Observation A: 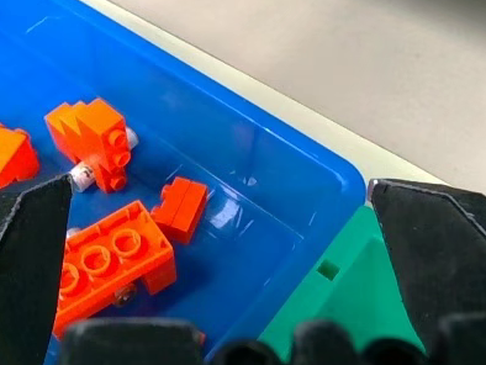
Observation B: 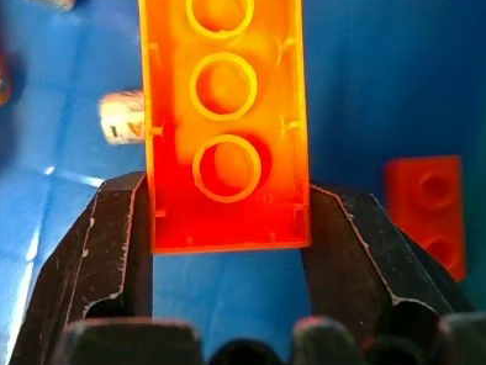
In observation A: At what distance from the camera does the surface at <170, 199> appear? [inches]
Roughly 9.2 in.

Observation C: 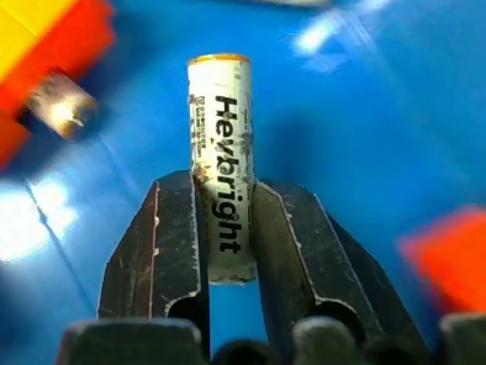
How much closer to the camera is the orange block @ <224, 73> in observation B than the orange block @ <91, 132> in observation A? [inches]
4.5 in.

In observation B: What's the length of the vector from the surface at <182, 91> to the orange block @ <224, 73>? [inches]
Roughly 0.4 in.

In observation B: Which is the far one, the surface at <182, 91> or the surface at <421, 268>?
The surface at <182, 91>.

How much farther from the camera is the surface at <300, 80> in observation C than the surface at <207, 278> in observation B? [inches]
1.5 in.

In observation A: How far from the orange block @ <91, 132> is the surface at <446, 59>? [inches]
Roughly 10.0 in.

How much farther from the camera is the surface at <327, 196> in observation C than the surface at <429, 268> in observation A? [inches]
2.2 in.

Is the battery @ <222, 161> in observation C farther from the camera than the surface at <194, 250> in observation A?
No.

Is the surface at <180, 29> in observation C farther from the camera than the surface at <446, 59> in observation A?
No.

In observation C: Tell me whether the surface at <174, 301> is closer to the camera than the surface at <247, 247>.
Yes.

